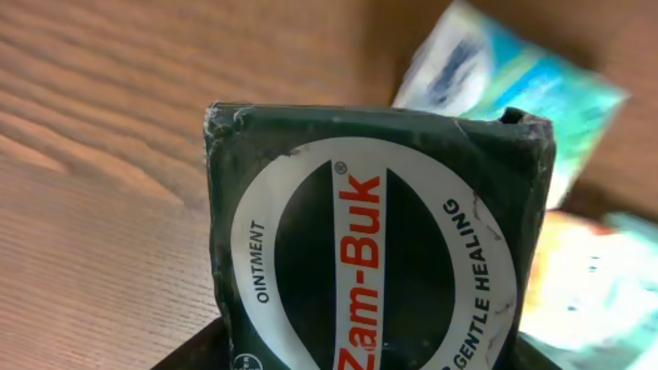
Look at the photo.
- distance camera the Zam-Buk box located at 377,254
Give it in inches. A rough figure will do.
- 3 inches
- Is point 418,90 less than 10 inches out from the lens? Answer yes or no.
- Yes
- Need depth of point 551,303 from the camera. Give it in inches. A rough figure will do.
- 6 inches
- Distance of point 586,29 from camera < 12 inches? Answer yes or no.
- Yes
- How far away from the viewer does point 435,284 sit? Give it in inches. A rough figure will do.
- 3 inches
- Point 30,350 is how far from the camera? Give it in inches. A rough figure will do.
- 9 inches
- How far away does point 110,81 sit from the point where this was shot? Give it in inches. A rough figure will do.
- 8 inches
